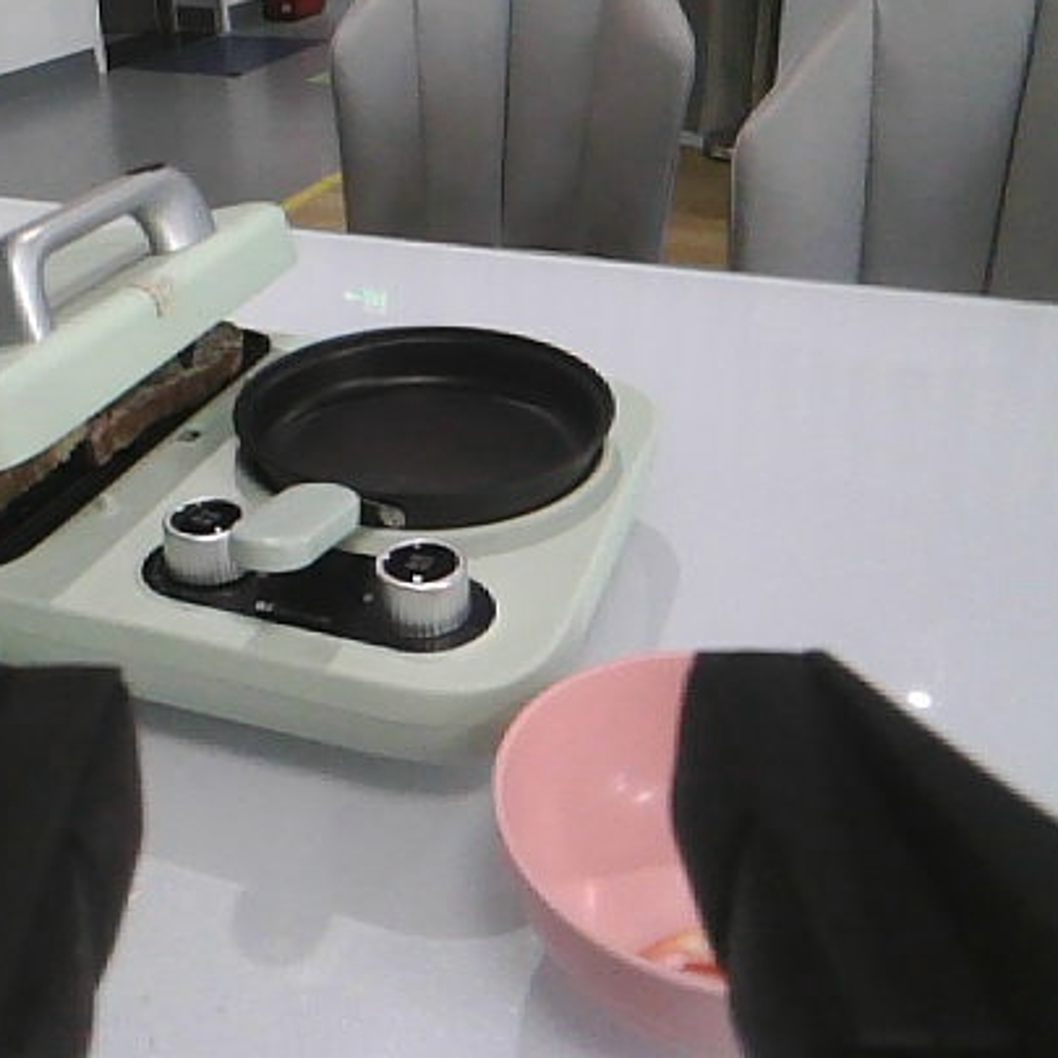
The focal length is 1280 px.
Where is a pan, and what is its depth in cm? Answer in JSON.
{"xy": [450, 424], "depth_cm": 58.3}
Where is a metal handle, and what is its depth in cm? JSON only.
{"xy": [160, 194], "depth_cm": 55.7}
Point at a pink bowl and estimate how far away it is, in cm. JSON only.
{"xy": [583, 769], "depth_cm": 40.2}
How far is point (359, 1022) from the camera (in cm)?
36.9
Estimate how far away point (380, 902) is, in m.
0.407
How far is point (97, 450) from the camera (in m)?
0.548
